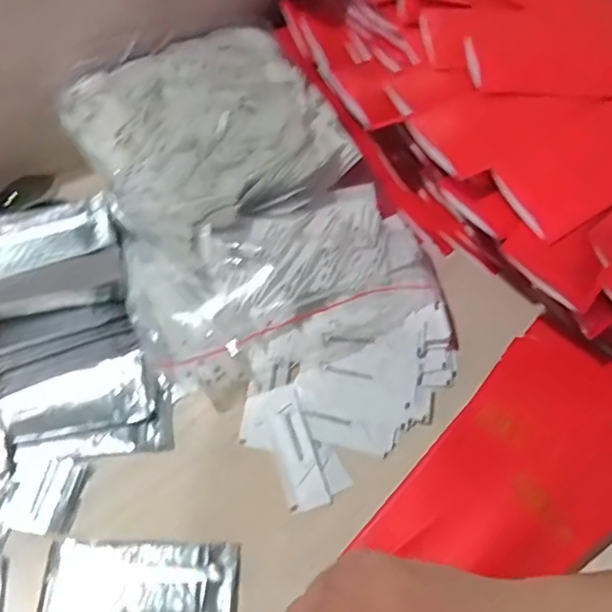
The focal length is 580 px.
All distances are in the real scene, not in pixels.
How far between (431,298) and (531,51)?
249 mm

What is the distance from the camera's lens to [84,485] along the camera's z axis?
0.414 meters

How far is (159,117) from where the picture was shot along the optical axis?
49.9 centimetres

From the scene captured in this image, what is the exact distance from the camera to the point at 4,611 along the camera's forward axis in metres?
0.372

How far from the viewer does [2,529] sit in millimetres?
394

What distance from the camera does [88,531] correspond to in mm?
401

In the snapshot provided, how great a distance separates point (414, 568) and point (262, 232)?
0.277m

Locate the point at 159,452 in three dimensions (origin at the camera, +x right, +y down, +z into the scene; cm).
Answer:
(-10.9, 10.9, 43.4)

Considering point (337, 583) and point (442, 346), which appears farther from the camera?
point (442, 346)

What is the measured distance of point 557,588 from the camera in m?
0.319

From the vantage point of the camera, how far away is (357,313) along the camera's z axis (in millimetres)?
480

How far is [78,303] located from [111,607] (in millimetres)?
226

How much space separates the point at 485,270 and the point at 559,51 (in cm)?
20.6

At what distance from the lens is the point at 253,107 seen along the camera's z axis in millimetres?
519

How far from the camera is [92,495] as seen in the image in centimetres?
41.2

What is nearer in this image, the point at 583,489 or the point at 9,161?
the point at 583,489

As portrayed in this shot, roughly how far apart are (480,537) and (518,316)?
21.2cm

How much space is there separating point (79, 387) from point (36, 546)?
0.362 ft

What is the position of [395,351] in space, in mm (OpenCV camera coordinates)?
(73, 37, 472)

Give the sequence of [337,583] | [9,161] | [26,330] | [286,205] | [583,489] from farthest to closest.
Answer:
1. [9,161]
2. [286,205]
3. [26,330]
4. [583,489]
5. [337,583]

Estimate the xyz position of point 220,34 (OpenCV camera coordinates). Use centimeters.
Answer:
(-8.4, -26.7, 57.0)

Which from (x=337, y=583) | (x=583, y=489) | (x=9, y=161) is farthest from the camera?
(x=9, y=161)

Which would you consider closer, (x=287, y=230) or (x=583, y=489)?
(x=583, y=489)
